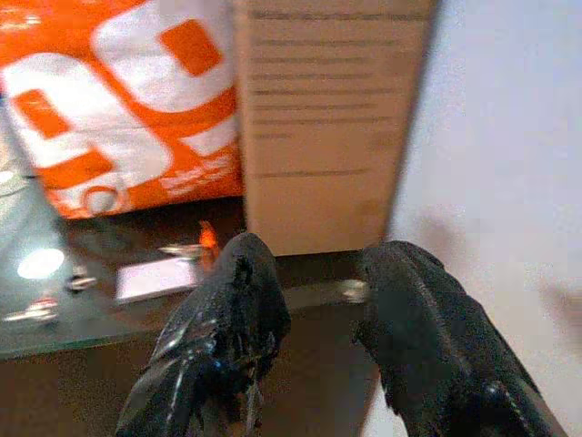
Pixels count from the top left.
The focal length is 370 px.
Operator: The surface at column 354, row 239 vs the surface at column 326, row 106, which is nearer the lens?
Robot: the surface at column 326, row 106
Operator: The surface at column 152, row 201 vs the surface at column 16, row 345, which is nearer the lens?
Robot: the surface at column 16, row 345
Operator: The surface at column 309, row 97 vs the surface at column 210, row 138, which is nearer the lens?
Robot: the surface at column 309, row 97
